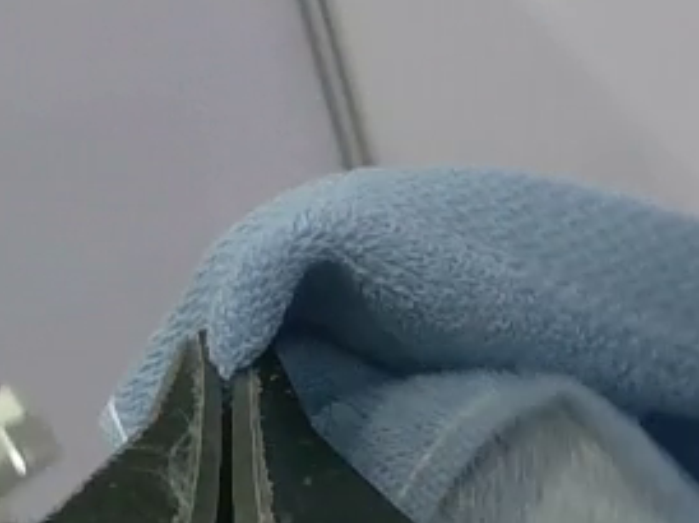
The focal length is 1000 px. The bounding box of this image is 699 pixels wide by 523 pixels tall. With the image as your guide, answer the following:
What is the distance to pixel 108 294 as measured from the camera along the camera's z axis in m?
0.973

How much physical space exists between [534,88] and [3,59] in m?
0.488

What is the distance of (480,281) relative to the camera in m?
0.156

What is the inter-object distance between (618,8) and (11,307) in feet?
1.952

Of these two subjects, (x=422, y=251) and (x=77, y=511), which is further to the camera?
(x=422, y=251)

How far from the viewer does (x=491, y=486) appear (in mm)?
156

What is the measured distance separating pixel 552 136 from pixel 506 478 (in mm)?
736

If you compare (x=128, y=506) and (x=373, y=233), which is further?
(x=373, y=233)

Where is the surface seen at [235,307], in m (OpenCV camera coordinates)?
(-0.016, 0.006, 0.141)

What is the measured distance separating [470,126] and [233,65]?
10.05 inches

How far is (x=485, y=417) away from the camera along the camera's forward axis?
15.7 cm

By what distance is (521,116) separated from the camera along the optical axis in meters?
0.883

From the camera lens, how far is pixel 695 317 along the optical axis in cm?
15.9

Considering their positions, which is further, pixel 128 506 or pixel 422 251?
pixel 422 251

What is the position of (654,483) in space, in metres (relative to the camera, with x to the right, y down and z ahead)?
(0.047, 0.035, 0.162)

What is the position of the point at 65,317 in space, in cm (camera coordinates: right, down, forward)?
(-27.8, 5.5, 95.4)

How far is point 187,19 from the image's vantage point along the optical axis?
0.992m

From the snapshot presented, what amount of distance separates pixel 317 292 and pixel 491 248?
2.8 cm

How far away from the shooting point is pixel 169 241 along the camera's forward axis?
3.286 feet

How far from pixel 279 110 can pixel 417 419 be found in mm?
914

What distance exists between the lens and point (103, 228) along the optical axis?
96.4cm
